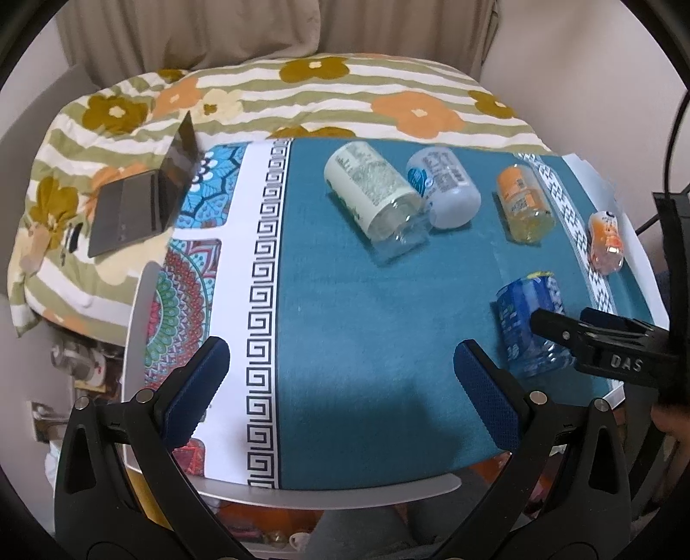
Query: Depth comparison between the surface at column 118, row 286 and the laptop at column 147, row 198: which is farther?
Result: laptop at column 147, row 198
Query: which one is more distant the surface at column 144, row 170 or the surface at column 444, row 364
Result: surface at column 144, row 170
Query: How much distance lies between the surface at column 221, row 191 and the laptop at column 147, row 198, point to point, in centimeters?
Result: 44.5
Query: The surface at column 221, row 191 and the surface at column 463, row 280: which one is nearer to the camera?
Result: surface at column 463, row 280
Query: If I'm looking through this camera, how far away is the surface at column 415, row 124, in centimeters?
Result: 67.1
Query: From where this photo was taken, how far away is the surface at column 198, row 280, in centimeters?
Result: 23.6
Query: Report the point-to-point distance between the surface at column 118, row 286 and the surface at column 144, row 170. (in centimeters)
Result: 37.9
